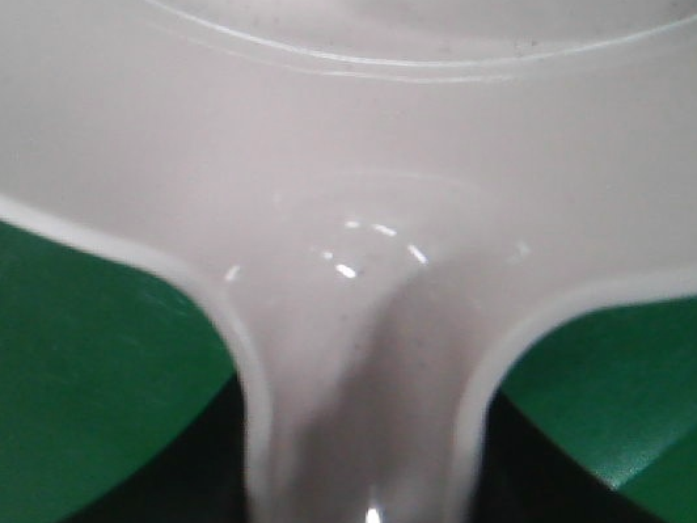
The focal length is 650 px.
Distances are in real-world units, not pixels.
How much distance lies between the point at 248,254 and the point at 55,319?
4.24 inches

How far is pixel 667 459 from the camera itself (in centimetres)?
19.0

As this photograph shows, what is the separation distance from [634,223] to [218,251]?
0.069 meters

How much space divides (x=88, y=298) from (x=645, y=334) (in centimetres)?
15.1

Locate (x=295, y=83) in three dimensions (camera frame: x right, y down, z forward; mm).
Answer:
(-10, -32, 117)

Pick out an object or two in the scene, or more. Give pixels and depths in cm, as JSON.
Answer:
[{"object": "dustpan", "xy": [362, 372], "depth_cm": 10.1}]

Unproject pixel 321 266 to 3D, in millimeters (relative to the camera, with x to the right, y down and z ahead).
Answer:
(-5, 1, 110)

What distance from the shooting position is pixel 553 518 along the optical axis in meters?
0.072

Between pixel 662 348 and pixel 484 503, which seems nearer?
pixel 484 503

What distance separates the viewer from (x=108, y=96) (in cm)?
10.5

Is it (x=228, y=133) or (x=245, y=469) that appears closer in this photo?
(x=245, y=469)

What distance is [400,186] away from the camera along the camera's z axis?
11.2 cm

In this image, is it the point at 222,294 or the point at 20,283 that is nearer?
the point at 222,294

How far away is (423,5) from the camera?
0.110 meters

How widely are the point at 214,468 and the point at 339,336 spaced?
3.1 centimetres

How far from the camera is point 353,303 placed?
0.105 m

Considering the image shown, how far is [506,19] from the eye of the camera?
111 mm

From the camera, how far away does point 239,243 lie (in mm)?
112
